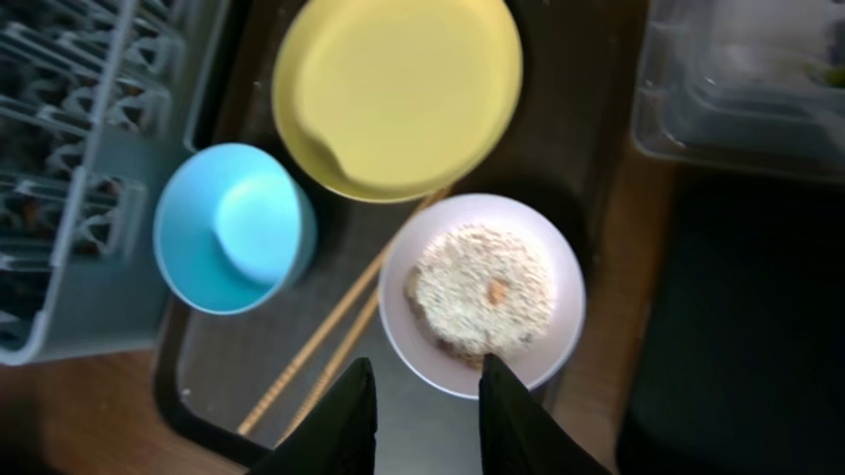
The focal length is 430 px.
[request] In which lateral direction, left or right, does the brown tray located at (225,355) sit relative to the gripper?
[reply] left
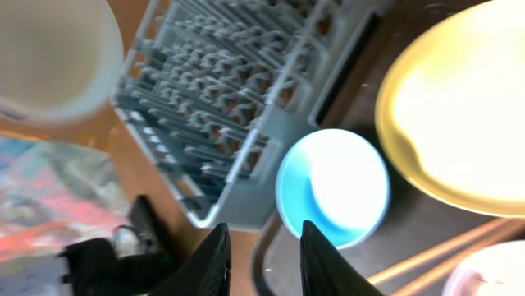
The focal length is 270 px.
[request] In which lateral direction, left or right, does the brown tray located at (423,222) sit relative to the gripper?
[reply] right
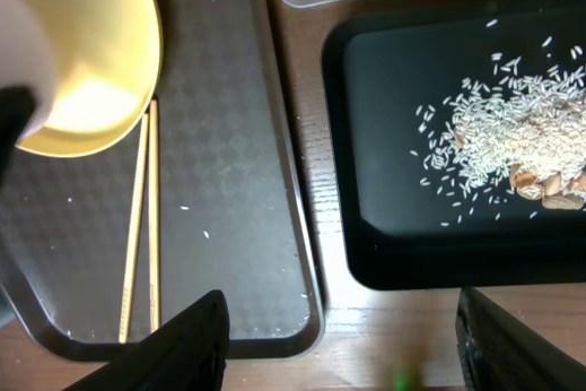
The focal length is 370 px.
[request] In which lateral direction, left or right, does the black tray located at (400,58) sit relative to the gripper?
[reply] right
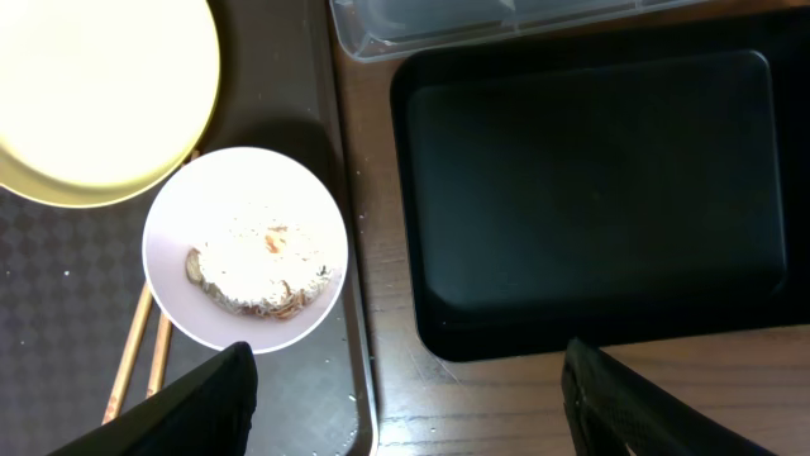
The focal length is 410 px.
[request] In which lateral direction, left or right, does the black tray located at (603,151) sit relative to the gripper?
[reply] right
